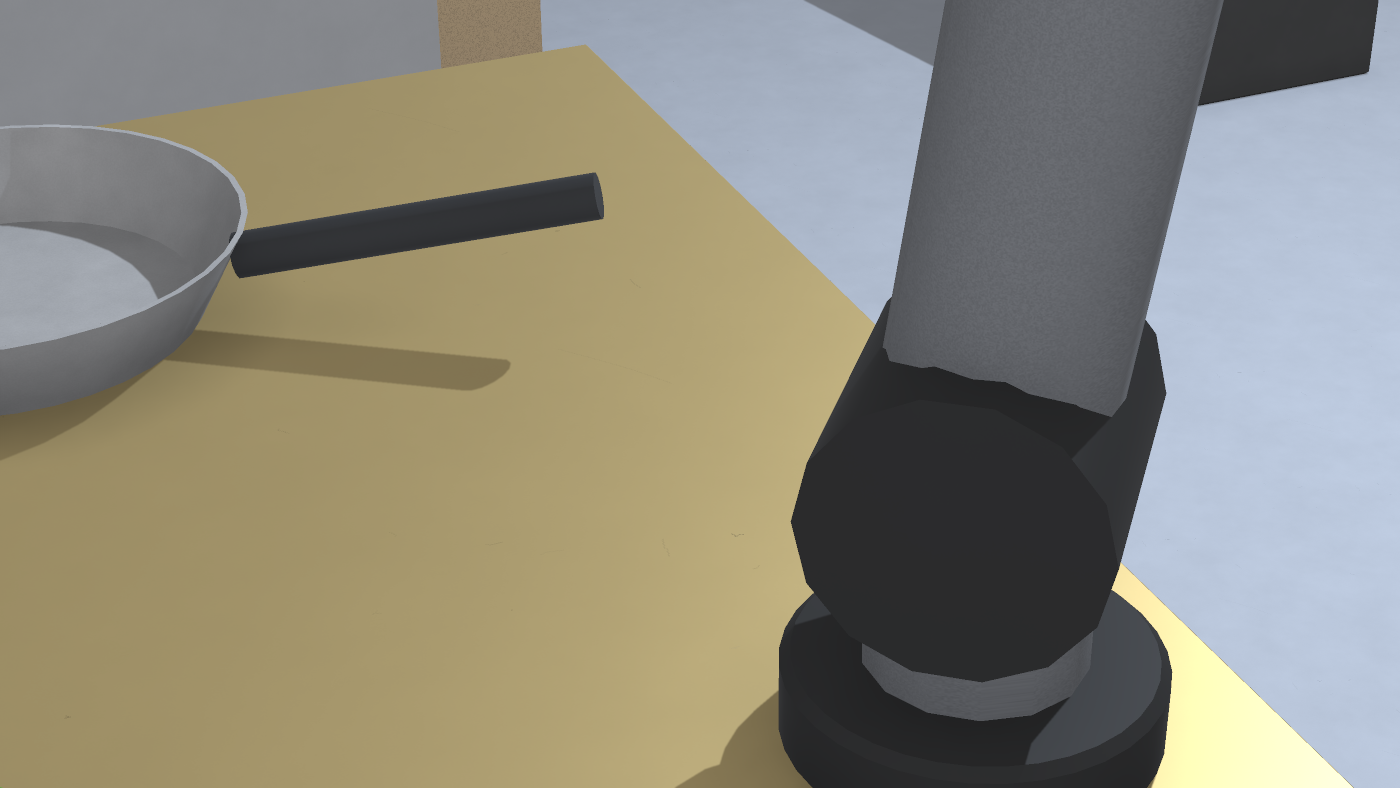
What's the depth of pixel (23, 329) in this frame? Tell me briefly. Depth: 114.8 centimetres.
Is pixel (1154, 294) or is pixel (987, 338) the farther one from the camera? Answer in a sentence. It would be pixel (1154, 294).
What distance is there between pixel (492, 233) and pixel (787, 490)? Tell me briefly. ~19.9 centimetres
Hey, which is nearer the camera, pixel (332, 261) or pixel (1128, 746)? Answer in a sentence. The nearer one is pixel (1128, 746).
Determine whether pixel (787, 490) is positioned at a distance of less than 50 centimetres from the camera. no
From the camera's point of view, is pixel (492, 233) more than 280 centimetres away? no
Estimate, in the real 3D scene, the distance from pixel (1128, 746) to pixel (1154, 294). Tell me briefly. ~189.9 centimetres
